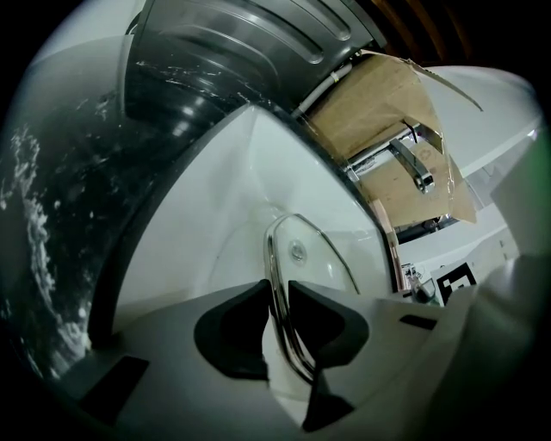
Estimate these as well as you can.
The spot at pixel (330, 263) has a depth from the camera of 325 mm.
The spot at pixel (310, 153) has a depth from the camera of 186 mm.
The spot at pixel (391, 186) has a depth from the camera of 299 mm.
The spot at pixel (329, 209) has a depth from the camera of 275 mm.
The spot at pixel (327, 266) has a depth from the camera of 317 mm.
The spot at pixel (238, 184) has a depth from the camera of 167 mm.
